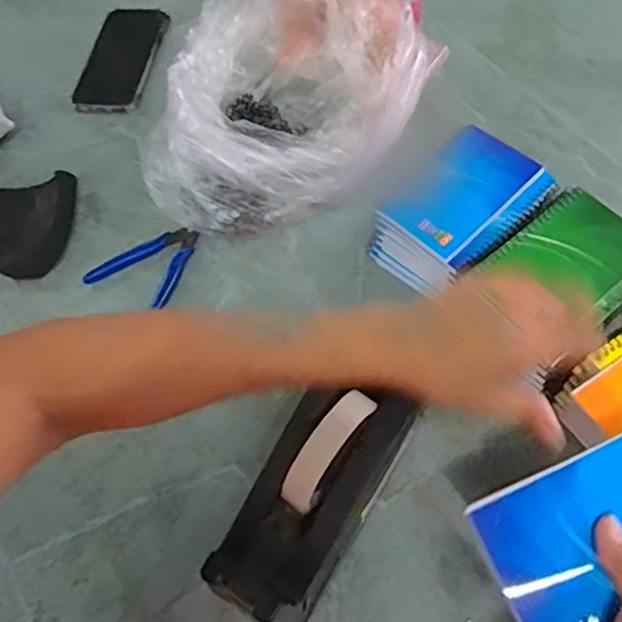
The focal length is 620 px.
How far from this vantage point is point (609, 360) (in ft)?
1.43

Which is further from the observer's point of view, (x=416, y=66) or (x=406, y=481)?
(x=416, y=66)

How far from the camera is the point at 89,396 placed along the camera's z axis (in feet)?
1.08

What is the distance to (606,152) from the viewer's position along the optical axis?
2.098 feet

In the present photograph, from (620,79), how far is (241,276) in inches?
19.28

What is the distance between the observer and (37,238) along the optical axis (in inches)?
24.83

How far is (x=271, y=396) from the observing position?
0.54 metres

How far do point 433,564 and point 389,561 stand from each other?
0.03m

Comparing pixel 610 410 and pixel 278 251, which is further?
pixel 278 251

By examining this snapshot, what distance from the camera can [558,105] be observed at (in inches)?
26.65

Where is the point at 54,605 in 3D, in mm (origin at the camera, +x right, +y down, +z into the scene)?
(-196, 225, 499)

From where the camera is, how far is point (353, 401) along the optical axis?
42.0 centimetres

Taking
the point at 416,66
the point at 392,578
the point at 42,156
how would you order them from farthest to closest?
the point at 42,156
the point at 416,66
the point at 392,578

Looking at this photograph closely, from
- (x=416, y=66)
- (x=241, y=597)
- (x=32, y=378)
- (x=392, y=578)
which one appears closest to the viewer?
(x=32, y=378)

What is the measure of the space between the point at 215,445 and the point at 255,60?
409 millimetres

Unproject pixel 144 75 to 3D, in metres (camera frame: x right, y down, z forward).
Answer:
(-0.199, -0.281, 0.734)

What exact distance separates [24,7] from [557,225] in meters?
0.77

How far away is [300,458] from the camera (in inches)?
15.82

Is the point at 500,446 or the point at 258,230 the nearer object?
the point at 500,446

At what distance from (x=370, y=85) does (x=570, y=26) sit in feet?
1.16

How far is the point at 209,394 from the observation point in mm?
360

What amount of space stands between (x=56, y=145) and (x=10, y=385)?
47.7cm

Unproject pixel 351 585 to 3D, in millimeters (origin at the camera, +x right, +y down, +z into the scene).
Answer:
(31, 204, 478)
